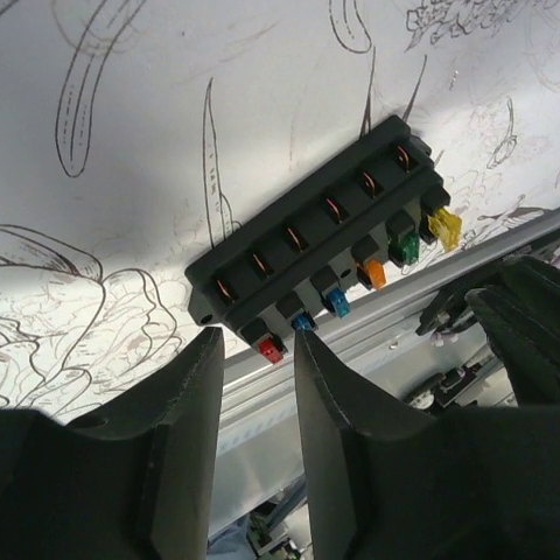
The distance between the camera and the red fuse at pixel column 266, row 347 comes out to 16.4 centimeters.
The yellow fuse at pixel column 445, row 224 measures 1.1 centimeters across.
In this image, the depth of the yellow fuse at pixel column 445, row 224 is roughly 16.3 centimeters.
